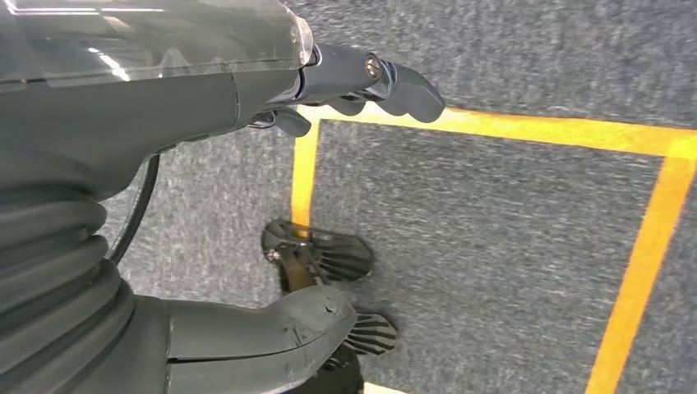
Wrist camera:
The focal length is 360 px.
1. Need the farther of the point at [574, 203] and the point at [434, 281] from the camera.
the point at [434, 281]
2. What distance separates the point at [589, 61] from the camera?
7.7 in
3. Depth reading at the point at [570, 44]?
7.7 in
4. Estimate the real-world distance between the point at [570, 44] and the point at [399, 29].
3.8 in
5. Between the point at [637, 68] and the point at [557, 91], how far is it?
1.5 in
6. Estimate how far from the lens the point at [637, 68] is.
7.5 in
